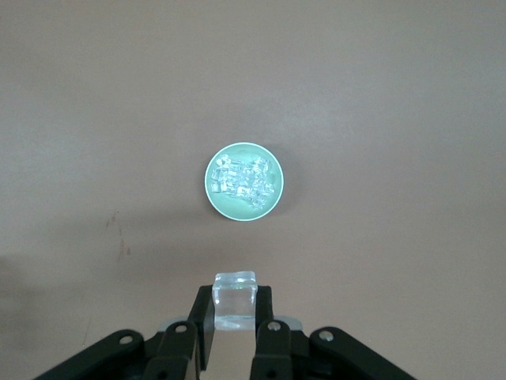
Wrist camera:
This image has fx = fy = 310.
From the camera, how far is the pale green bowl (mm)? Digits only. 551
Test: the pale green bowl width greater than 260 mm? No
